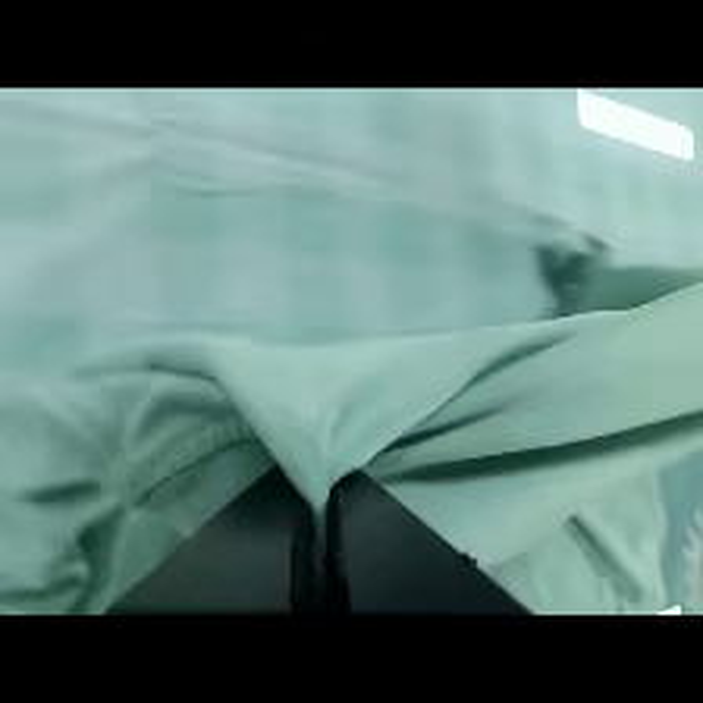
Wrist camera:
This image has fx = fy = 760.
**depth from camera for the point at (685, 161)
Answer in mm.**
About 665 mm.

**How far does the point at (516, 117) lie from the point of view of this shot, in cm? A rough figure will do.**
About 52 cm.

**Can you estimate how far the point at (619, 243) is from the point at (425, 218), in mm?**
About 211 mm.

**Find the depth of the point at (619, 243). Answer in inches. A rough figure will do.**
About 23 in.

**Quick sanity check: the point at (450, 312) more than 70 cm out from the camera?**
No.

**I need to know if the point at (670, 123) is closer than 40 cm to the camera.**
No.

